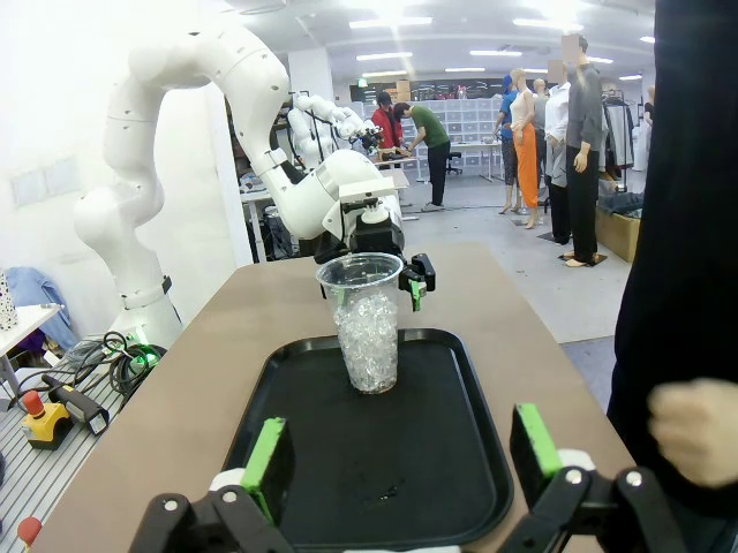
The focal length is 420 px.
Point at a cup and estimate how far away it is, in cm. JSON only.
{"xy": [367, 317], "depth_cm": 42.2}
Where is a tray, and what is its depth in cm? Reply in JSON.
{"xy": [461, 462], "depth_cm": 33.9}
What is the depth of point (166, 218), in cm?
183.8
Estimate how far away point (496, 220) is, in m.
4.572
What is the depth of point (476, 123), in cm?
560.3
